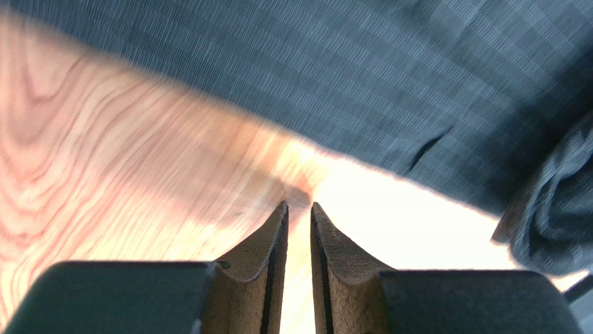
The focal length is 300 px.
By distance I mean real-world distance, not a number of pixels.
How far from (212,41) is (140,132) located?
0.154 feet

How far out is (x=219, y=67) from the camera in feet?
0.35

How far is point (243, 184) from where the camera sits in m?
0.14

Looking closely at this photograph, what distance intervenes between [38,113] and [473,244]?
233 millimetres

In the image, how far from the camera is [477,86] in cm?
12.5

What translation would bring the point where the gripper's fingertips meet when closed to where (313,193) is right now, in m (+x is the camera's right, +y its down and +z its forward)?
(0.007, -0.007, 0.001)

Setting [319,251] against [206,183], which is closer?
[319,251]

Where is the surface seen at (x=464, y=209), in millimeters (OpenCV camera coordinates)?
(94, 23, 171)

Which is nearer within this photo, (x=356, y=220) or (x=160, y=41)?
(x=160, y=41)

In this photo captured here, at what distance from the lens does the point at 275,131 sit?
12.8cm

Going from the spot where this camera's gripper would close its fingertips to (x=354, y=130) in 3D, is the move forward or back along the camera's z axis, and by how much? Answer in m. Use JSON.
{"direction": "back", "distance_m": 0.021}

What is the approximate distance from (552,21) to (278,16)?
0.340 feet

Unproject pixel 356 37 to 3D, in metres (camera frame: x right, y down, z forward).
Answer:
(0.020, -0.047, 0.107)

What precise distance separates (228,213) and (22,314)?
117 millimetres

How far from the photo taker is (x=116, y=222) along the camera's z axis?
140mm

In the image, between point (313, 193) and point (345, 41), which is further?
point (313, 193)

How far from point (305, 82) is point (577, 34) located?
0.11 meters

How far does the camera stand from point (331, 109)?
12.2 centimetres

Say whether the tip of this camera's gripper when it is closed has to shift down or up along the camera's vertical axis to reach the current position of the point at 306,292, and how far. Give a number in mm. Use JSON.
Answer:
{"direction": "down", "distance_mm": 60}

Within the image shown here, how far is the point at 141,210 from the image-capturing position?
138 millimetres

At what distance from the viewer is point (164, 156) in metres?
0.13

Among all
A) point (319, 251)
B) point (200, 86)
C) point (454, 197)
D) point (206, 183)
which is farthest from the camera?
point (454, 197)

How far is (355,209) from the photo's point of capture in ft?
0.53

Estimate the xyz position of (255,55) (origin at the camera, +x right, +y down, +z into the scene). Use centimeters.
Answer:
(-1.6, -4.1, 10.7)

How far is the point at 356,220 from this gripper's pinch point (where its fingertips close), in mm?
36

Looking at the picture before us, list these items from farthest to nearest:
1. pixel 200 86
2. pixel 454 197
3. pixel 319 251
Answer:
pixel 454 197 → pixel 200 86 → pixel 319 251
